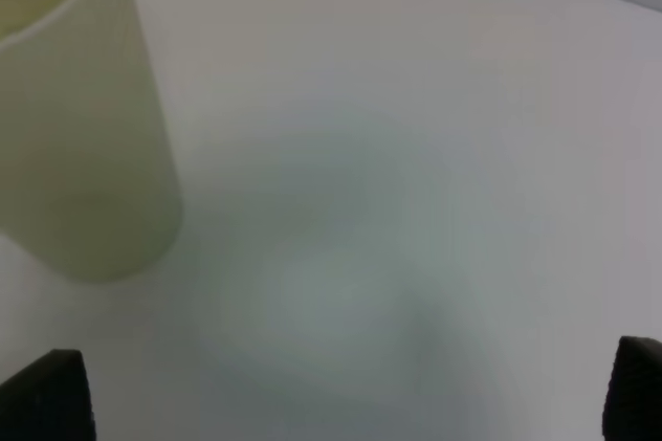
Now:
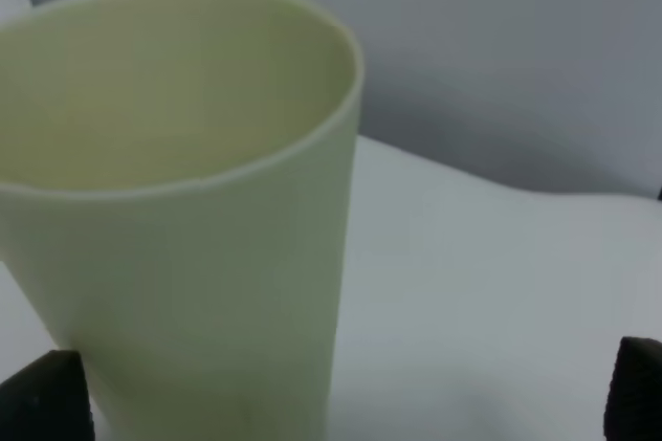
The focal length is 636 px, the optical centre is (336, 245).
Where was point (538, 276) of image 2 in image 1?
[369, 51]
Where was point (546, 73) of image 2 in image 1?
out of view
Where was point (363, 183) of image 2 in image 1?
out of view
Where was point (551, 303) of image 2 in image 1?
[378, 76]
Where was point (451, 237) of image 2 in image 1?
[294, 20]
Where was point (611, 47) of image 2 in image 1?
out of view
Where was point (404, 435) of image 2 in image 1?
[258, 202]
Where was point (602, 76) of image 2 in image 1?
out of view
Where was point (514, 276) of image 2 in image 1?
[348, 53]
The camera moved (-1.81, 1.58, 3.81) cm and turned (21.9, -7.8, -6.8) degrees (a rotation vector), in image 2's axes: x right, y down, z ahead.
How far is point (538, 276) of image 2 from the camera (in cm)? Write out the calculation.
Match in image 1: (369, 51)
Lens distortion: small
With the camera's turn undone = (369, 51) rotated by (-21.9, 7.8, 6.8) degrees = (463, 309)
Shift in x = 463 − 538 = -75 px
Pixels from centre = 463 − 336 = 127 px
Depth = (focal length × move right − pixels from centre × move ahead) / shift = (636 × (-1.81) − 127 × 3.81) / (-75) = (-1151.16 − 483.87) / (-75) = -1635.03 / (-75) = 21.8 cm
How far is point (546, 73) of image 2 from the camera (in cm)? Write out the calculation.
Match in image 1: out of view, so can't triangulate
Depth by eye ≈ 29.0 cm
